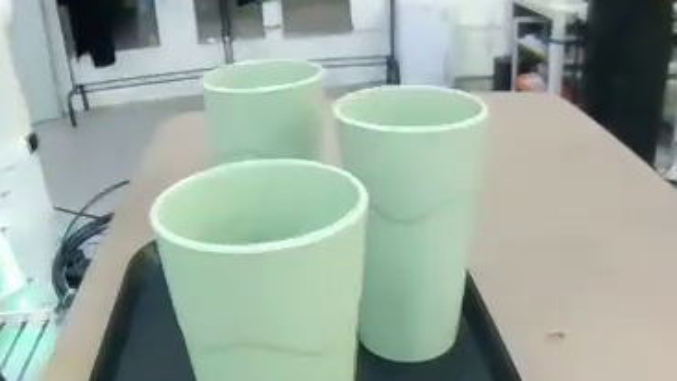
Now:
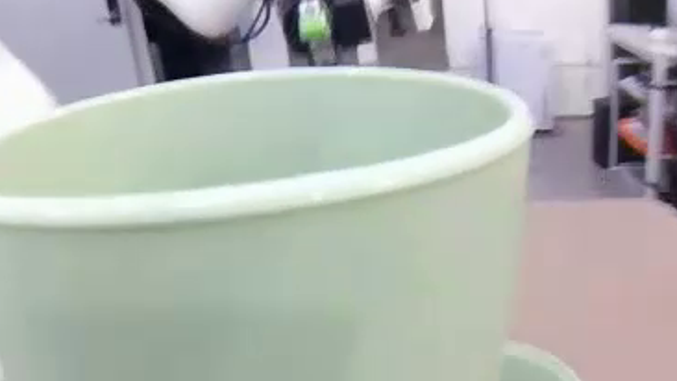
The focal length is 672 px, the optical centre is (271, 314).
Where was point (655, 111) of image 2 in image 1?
[554, 66]
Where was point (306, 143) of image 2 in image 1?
out of view
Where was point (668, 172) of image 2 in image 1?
hidden
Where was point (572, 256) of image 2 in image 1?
hidden
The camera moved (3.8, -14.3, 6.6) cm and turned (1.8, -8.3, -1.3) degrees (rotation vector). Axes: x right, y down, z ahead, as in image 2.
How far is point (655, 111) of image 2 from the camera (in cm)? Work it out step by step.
Same point in image 1: (554, 66)
Lens distortion: too large to triangulate
Estimated depth ≈ 241.4 cm
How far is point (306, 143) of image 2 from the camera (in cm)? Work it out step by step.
Same point in image 1: out of view, so can't triangulate
Estimated depth ≈ 12.3 cm
